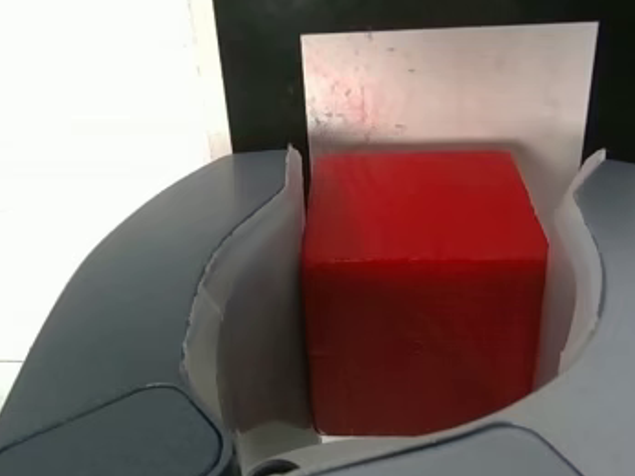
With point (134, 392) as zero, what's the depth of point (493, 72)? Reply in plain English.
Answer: From the viewpoint, point (493, 72) is farther than point (134, 392) by approximately 3.0 in.
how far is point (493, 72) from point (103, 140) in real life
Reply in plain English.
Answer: In the real scene, point (103, 140) and point (493, 72) are separated by 3.6 in, point to point.
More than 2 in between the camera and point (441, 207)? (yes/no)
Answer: Yes
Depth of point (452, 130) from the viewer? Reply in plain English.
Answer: The distance between the lens and point (452, 130) is 6.3 in.
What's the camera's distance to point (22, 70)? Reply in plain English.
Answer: The depth of point (22, 70) is 6.3 in.
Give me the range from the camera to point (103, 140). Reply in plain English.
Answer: The distance between the lens and point (103, 140) is 6.6 in.
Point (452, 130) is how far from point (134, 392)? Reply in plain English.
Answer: The real-world distance between point (134, 392) and point (452, 130) is approximately 4.1 in.
